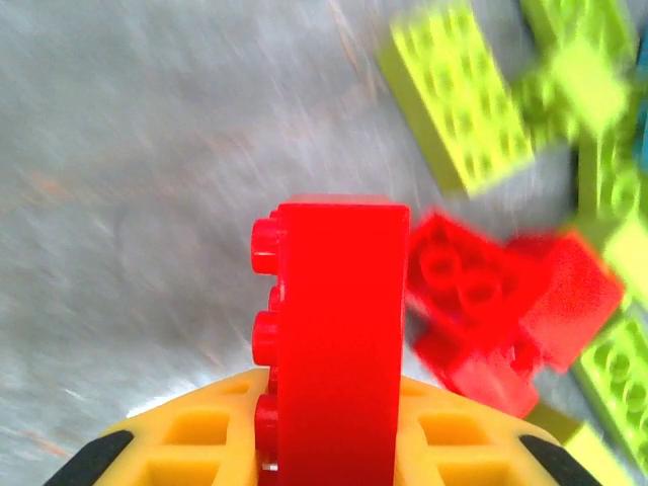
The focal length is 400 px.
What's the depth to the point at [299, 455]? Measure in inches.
~2.4 in.
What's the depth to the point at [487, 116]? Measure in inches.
~5.7 in.
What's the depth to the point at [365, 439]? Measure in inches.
~2.4 in.
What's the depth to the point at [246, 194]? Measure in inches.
~5.8 in.
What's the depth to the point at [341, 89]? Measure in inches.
~6.0 in.
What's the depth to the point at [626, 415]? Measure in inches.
~6.7 in.
